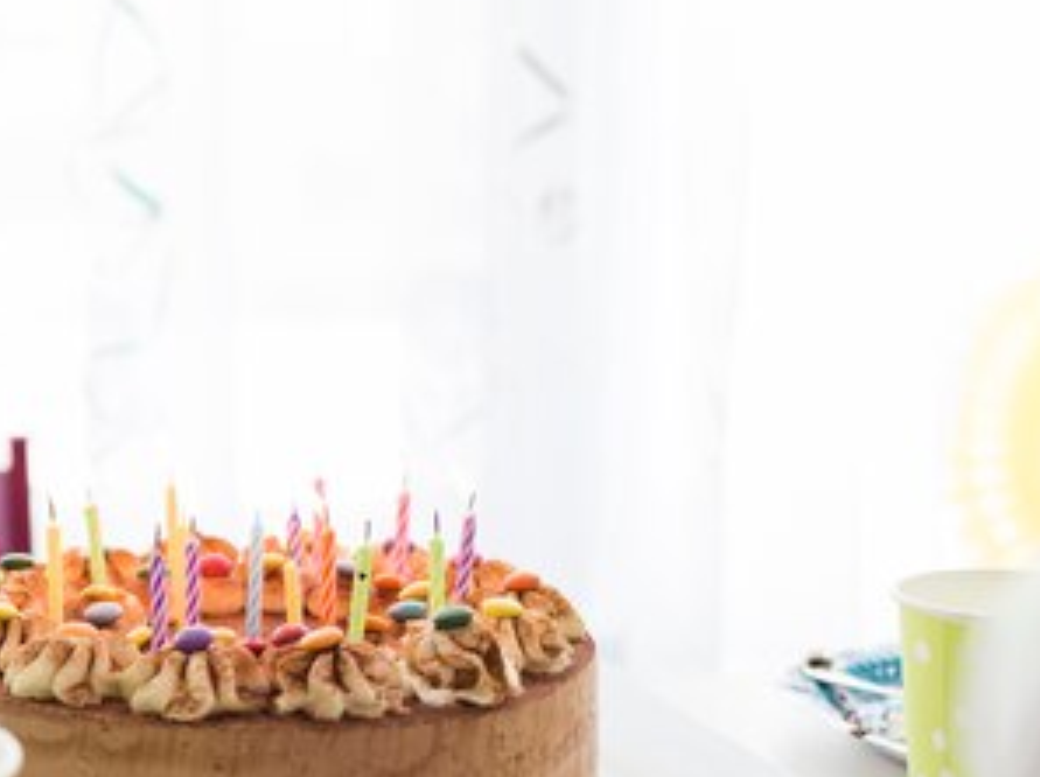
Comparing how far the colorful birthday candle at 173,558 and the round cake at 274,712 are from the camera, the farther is the colorful birthday candle.
